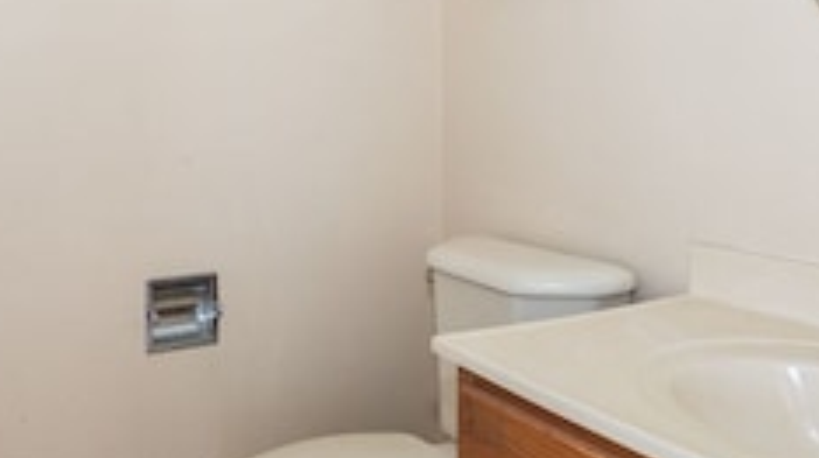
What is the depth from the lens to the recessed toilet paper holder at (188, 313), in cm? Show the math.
Edges: (183, 274), (183, 351)
Physical size parallel to the image plane ~ 16.0 cm
Size in pixels = 351 - 274 = 77 px
Focal length ~ 840 px
Depth = focal length * physical size / size in pixels = 840 * 16.0 / 77 = 174.5 cm
